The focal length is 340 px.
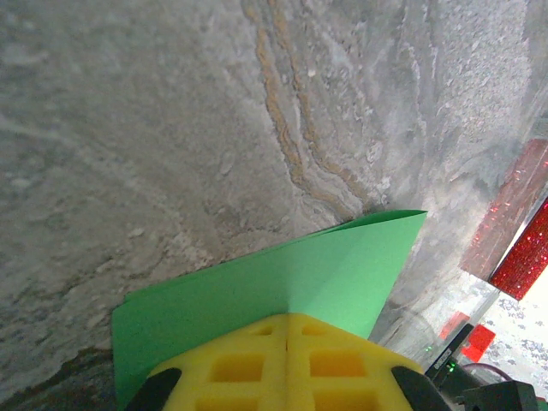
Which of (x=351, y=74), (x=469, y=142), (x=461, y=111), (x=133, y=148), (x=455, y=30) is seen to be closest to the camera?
(x=133, y=148)

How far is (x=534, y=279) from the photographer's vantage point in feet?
1.261

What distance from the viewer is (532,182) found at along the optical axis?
0.297 metres

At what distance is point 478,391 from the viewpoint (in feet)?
0.543

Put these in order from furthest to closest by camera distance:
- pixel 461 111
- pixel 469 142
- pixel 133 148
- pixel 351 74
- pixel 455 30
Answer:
pixel 469 142 → pixel 461 111 → pixel 455 30 → pixel 351 74 → pixel 133 148

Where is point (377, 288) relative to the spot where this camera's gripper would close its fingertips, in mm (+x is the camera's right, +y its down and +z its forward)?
(36, -4, 33)

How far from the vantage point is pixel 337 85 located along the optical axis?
0.065 m

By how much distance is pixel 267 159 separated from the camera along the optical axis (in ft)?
0.201

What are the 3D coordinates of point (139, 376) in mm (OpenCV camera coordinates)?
(-26, 32, 63)

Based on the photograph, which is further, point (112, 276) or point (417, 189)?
point (417, 189)

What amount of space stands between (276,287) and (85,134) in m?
0.055

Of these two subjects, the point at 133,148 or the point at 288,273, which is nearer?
the point at 133,148

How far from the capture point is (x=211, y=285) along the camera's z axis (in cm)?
6.5

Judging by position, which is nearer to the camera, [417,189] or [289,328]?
[289,328]

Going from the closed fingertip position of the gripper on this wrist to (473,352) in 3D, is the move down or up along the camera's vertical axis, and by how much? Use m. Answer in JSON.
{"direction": "down", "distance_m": 0.205}

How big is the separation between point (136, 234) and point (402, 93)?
69mm

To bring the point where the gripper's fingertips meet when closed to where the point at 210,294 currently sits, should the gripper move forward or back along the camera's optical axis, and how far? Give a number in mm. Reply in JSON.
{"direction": "back", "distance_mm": 27}

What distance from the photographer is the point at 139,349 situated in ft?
0.197

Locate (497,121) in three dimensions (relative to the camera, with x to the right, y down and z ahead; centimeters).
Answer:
(9.7, -3.8, 14.7)

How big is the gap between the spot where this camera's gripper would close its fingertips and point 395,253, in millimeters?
53

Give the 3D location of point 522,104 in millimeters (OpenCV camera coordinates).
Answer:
(120, -50, 163)

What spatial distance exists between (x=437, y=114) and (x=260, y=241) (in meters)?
0.071

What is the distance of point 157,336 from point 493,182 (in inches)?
7.97

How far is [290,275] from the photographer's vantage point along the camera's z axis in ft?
0.272

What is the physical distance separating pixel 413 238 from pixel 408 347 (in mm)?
159

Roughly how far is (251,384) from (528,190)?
13.57 inches

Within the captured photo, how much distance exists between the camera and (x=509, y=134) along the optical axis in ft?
0.560
